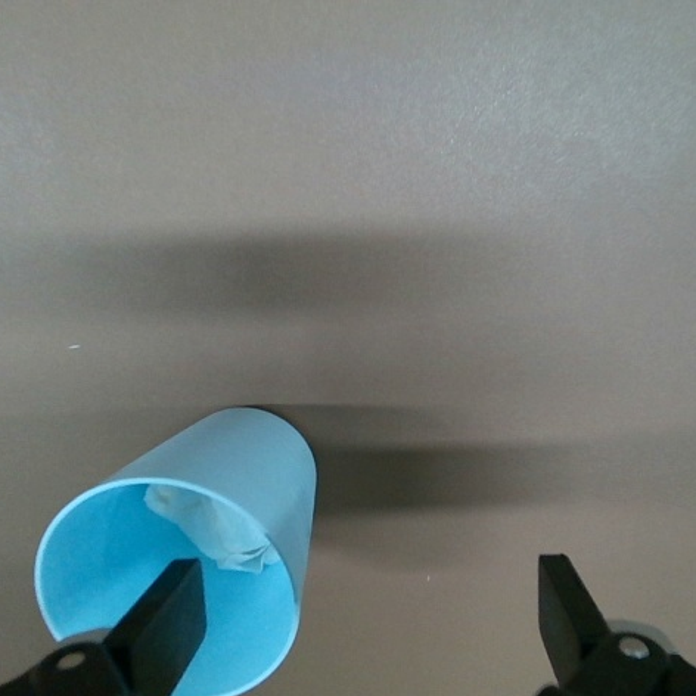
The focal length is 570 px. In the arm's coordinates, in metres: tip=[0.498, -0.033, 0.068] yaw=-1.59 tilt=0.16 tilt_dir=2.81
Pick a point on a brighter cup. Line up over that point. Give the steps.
Brighter cup: at (241, 457)
Spot straight below the gripper: (391, 451)
Gap right in the picture ≈ -0.045 m
Gap up in the picture ≈ 0.019 m
Picture right, in the arm's axes = (cos(yaw), sin(yaw)) = (cos(-1.59), sin(-1.59)) = (-0.019, -1.000)
Picture up, in the arm's axes = (-sin(yaw), cos(yaw)) = (1.000, -0.019)
Move = gap right · picture right + gap up · picture up = -0.045 · (-0.019, -1.000) + 0.019 · (1.000, -0.019) = (0.020, 0.045) m
Goal = tip + move = (0.498, -0.033) + (0.020, 0.045) = (0.518, 0.012) m
Length of the move = √(0.020² + 0.045²) = 0.049 m
Lined up before moving (within 0.02 m)? 0.049 ≥ 0.02, so no
